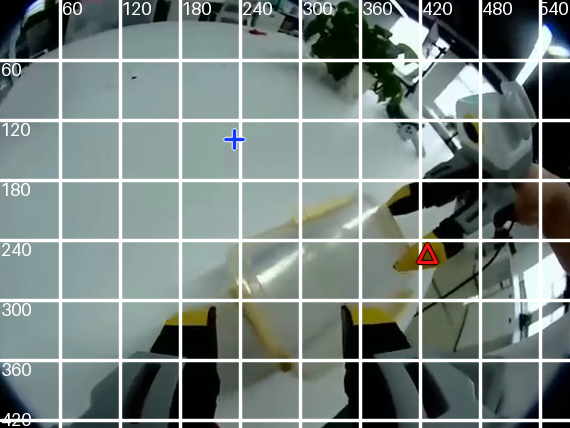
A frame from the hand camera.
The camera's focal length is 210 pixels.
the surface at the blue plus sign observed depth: 10.7 inches
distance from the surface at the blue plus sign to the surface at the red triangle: 10.5 inches
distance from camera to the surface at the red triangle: 5.5 inches
